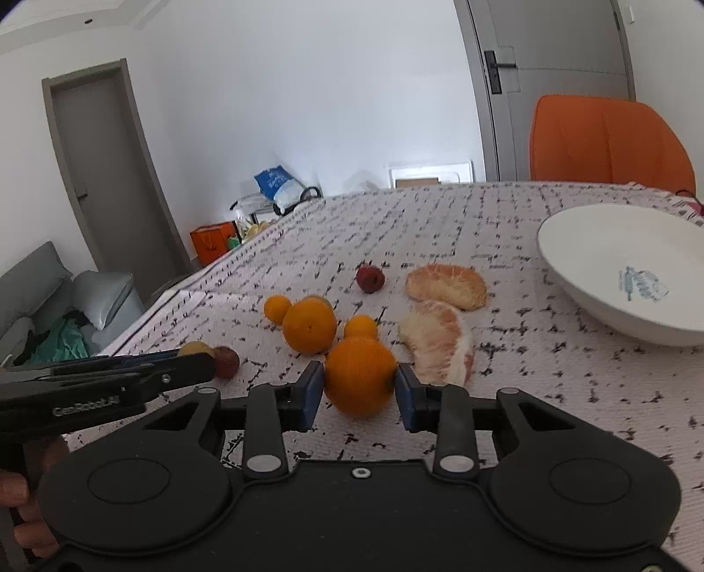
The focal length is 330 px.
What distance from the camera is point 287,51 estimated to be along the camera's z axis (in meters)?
1.578

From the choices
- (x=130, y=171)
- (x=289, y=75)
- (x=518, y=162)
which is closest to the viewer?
(x=518, y=162)

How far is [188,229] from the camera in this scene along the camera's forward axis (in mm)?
2567

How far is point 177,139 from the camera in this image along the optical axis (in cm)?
218.6

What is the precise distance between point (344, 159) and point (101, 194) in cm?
189.7

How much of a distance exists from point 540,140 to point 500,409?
0.719m

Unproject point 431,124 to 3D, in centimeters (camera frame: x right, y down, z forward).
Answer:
(37.6, -88.4, 157.1)

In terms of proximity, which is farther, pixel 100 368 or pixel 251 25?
pixel 251 25

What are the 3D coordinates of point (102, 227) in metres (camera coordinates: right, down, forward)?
(-1.974, -0.481, 1.898)

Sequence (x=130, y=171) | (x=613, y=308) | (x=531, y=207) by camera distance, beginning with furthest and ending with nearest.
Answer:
(x=130, y=171)
(x=531, y=207)
(x=613, y=308)

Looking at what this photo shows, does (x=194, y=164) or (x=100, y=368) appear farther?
(x=194, y=164)

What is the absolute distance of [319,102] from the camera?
5.652 ft

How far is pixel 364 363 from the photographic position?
0.441 feet

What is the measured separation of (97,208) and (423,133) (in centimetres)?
236.3

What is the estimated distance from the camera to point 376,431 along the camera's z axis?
0.545 feet

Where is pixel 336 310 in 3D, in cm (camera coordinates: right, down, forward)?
(-2.1, 1.7, 28.0)

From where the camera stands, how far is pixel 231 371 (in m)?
0.226

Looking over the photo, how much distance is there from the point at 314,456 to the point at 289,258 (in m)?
0.268

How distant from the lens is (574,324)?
0.641 feet

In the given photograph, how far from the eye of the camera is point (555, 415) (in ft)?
0.229

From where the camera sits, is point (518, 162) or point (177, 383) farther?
point (518, 162)

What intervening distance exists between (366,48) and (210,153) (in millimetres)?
1411

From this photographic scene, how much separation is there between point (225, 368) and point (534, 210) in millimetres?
387
